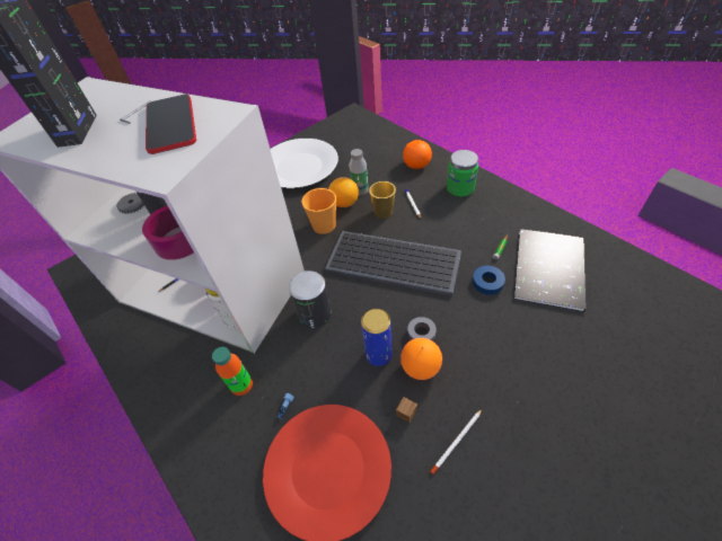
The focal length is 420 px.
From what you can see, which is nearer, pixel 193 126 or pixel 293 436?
pixel 193 126

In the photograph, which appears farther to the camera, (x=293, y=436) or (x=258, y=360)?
(x=258, y=360)

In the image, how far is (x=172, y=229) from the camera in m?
0.82

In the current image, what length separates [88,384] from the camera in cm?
170.9

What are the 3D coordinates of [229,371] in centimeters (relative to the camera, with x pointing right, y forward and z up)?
(-23.5, 76.1, -18.1)

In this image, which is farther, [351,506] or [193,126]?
[351,506]

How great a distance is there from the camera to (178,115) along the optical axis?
2.192 ft

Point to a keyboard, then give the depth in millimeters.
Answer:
(395,263), 995 millimeters

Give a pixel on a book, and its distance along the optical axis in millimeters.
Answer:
(551,271), 953 millimeters

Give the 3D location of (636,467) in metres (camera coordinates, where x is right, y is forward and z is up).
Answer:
(0.454, 0.700, -0.324)

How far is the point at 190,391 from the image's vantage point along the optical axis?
845 mm

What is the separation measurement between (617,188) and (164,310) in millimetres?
2221

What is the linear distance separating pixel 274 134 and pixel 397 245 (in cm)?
202.1

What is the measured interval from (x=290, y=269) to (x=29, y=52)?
55.4 cm

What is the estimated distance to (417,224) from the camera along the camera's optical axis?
3.581 ft

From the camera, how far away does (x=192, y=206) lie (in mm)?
608

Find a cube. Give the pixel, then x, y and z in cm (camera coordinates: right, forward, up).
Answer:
[406, 409], at (8.2, 76.0, -24.9)

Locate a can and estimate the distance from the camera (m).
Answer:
[310, 299], 0.836 m

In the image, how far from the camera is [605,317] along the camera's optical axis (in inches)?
34.67

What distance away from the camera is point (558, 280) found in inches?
36.84

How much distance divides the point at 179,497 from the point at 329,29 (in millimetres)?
2241
